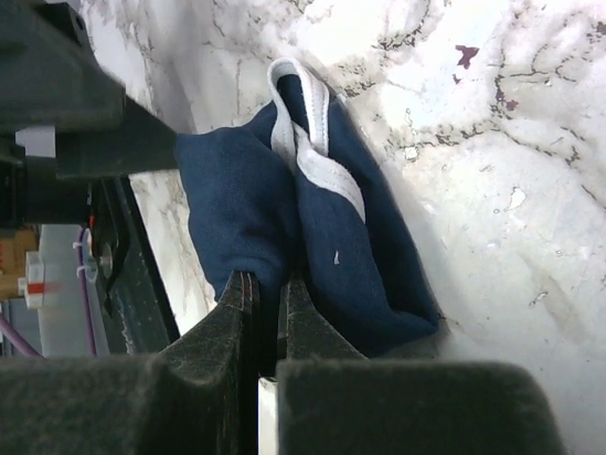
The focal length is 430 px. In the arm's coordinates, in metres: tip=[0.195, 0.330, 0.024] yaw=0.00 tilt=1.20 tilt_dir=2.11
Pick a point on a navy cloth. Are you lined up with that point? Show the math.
Navy cloth: pixel (258, 219)
Where the gripper would land if lowered straight down: (310, 279)
Offset right in the picture: about 0.011 m (as if seen from straight overhead; perspective puts the point's pixel left of the landing spot)
Offset up in the picture: about 0.021 m
Picture right, in the arm's axes = (cos(yaw), sin(yaw)) = (cos(0.00), sin(0.00)) = (1.000, 0.000)
Picture up, in the arm's axes = (-sin(yaw), cos(yaw)) = (0.000, 1.000)
Move = offset right * picture right + offset up * picture up = 0.011 * (1.000, 0.000) + 0.021 * (0.000, 1.000) = (0.011, 0.021) m
Target = tip + move = (0.195, 0.330) + (0.011, 0.021) = (0.206, 0.351) m
Distance to move = sqrt(0.011^2 + 0.021^2) = 0.024 m
Lined up (within 0.02 m)? 0.024 >= 0.02, so no
